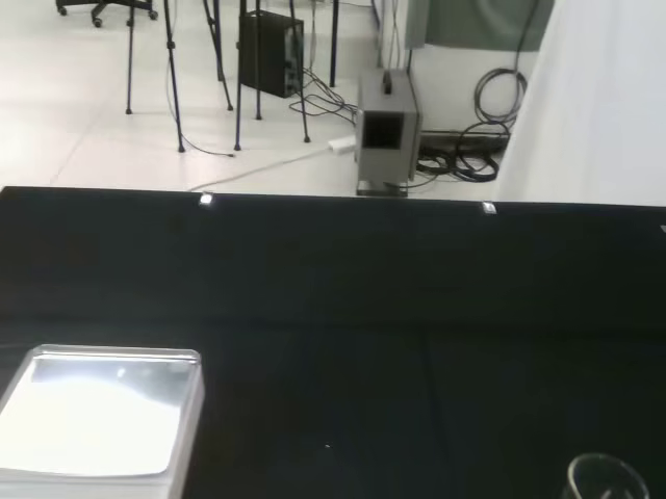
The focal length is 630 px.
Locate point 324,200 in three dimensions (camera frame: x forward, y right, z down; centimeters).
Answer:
(111.9, -2.1, -8.9)

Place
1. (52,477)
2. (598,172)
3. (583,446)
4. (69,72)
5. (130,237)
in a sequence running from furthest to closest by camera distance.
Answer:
(69,72) > (598,172) > (130,237) > (583,446) > (52,477)

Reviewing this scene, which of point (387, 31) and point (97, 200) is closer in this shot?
point (97, 200)

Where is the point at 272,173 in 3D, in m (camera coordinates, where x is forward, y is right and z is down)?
(2.531, -0.255, -0.310)

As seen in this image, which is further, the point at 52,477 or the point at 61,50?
the point at 61,50

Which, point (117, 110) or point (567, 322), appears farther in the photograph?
point (117, 110)

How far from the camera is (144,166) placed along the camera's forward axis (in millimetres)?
2504

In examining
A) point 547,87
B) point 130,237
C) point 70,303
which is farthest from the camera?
point 547,87

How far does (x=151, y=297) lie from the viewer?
88.4cm

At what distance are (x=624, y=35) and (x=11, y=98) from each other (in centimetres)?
264.1

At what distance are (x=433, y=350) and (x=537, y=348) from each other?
14.0cm

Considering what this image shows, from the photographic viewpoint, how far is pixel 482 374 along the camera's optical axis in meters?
0.804

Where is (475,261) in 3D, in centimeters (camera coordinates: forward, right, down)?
(99.7, 21.8, 1.7)

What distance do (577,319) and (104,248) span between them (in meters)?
0.699

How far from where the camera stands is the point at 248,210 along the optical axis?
3.531ft

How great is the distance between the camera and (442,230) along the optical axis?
1066 millimetres

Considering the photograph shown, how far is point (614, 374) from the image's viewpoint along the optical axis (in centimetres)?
81.7

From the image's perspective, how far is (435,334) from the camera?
85.9cm

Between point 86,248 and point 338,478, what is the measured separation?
537 millimetres

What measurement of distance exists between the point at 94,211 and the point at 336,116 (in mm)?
2055

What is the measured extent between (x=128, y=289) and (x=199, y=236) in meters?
0.155

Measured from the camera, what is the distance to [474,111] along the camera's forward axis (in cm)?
266.6

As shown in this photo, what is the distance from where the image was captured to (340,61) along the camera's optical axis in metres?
3.503
